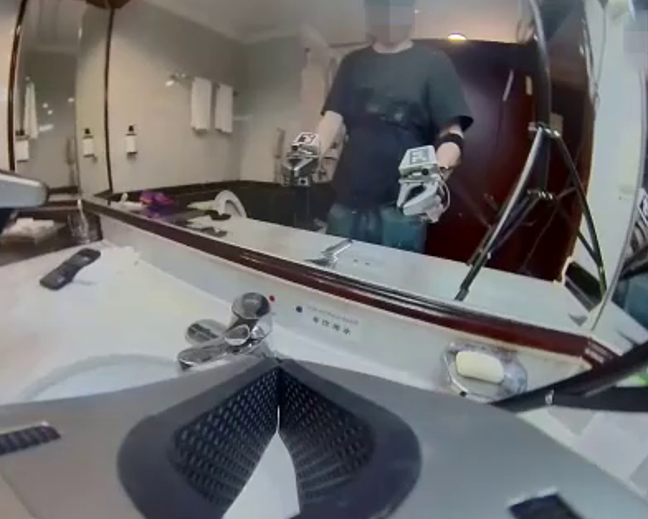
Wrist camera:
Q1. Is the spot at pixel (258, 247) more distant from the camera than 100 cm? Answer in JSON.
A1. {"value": false}

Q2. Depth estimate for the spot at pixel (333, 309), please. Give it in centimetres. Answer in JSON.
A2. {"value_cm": 38.3}

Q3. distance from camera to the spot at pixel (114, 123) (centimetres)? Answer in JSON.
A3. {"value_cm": 96.5}

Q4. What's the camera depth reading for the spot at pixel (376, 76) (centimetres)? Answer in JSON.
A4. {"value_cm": 76.1}

